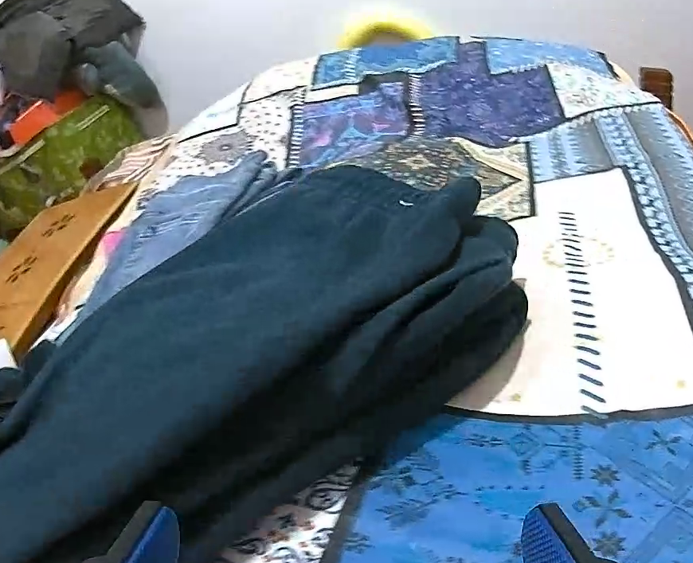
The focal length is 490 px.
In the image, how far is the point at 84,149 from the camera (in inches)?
59.91

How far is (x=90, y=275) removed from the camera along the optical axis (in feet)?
2.056

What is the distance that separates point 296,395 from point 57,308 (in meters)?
0.694

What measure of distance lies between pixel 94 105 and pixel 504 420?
183.5cm

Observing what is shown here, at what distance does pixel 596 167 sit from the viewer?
43.7 centimetres

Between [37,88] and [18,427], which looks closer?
[18,427]

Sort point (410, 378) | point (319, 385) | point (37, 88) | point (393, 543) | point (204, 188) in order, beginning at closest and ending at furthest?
1. point (393, 543)
2. point (319, 385)
3. point (410, 378)
4. point (204, 188)
5. point (37, 88)

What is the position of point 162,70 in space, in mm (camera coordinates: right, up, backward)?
(-683, 839, -1677)

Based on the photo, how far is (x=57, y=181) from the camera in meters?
1.502

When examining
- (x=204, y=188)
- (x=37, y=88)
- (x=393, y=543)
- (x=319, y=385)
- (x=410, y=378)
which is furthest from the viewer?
(x=37, y=88)

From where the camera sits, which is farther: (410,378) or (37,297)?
(37,297)

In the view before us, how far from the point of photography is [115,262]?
539 millimetres

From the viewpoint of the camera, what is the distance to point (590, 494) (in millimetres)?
176

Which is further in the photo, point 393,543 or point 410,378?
point 410,378

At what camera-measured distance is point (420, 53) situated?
2.612 feet

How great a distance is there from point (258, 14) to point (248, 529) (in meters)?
1.690

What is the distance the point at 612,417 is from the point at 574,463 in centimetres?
3.5

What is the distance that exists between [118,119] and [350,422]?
186.0cm

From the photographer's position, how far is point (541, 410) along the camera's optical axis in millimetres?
230

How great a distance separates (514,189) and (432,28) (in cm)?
121.0

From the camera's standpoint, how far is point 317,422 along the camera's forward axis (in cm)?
18.6

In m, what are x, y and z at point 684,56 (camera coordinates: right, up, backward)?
(1.076, 0.809, -1.214)

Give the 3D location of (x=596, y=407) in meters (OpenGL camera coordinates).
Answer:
(0.126, -0.058, -0.218)
